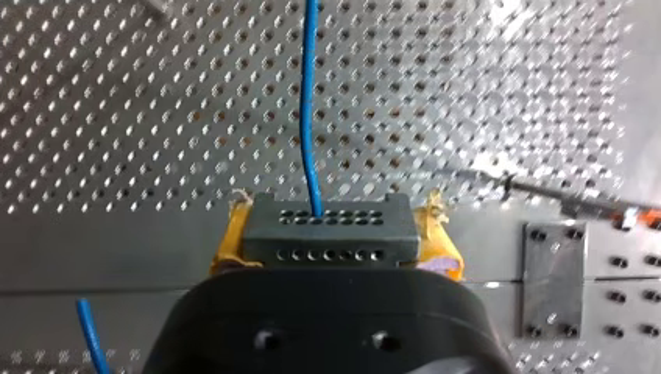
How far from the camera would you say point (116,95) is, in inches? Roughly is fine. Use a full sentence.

Seen from the camera, point (116,95) lies at a depth of 15 inches.

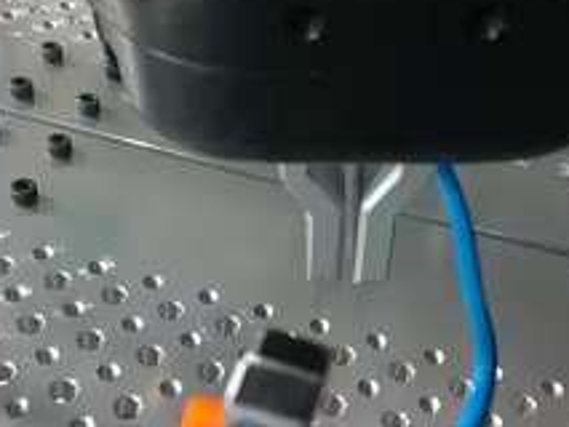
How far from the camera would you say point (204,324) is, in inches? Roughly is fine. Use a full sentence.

Seen from the camera, point (204,324) lies at a depth of 11 inches.

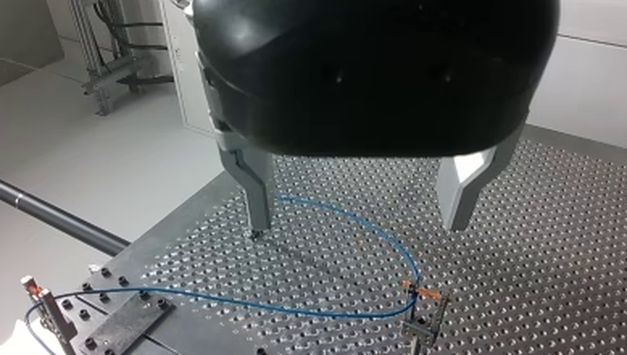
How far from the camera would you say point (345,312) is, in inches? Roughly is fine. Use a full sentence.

Seen from the camera, point (345,312) lies at a depth of 23 inches.

